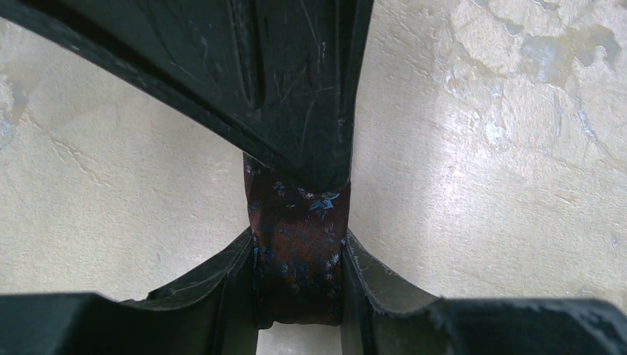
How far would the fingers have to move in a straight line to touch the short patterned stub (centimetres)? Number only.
3.5
